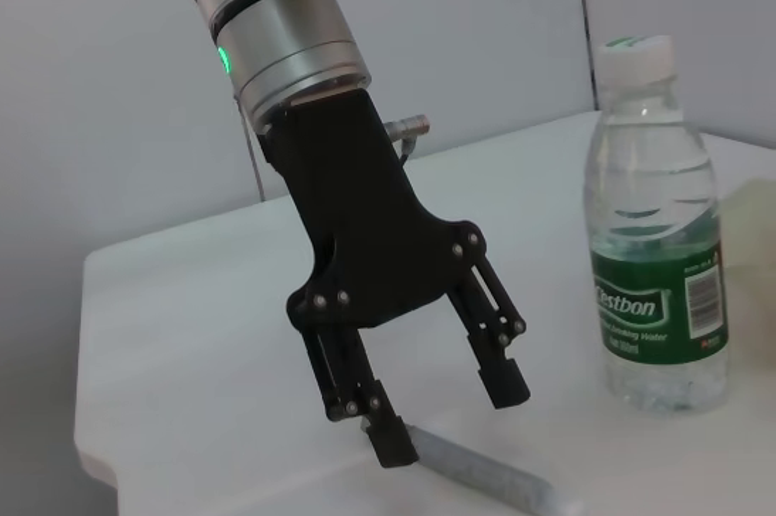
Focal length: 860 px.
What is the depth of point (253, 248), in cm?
78.0
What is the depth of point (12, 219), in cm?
86.5
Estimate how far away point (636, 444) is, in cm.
39.9
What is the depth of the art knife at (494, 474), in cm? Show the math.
True span ~ 1.6 cm
Endpoints: (485, 494), (500, 461)
Span in the image = sqrt((500 - 485)**2 + (494 - 461)**2) = 36 px
Depth = focal length * true span / span in the image = 860 * 1.6 / 36 = 38.2 cm
